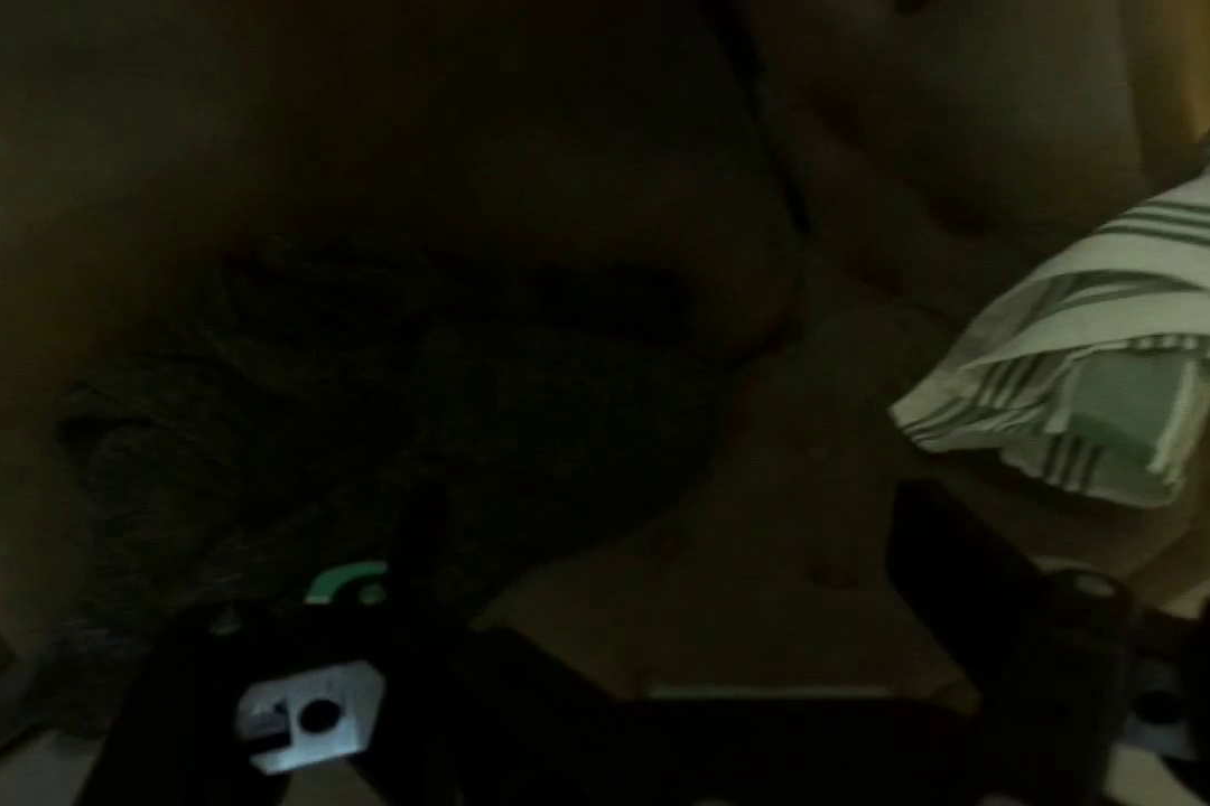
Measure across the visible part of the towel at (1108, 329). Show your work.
True span ~ 16.0 cm
Edge pixels: (1053, 258), (1197, 444)
Span in the image = sqrt((1197 - 1053)**2 + (444 - 258)**2) = 235 px
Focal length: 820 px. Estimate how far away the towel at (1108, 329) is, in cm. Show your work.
Distance from the camera = focal length * true span / span in the image = 820 * 16.0 / 235 = 55.8 cm
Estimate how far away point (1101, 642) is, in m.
0.10
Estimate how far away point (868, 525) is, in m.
0.66
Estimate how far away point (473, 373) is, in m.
0.63
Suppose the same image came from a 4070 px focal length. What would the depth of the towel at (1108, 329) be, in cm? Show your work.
Distance from the camera = focal length * true span / span in the image = 4070 * 16.0 / 235 = 277.1 cm
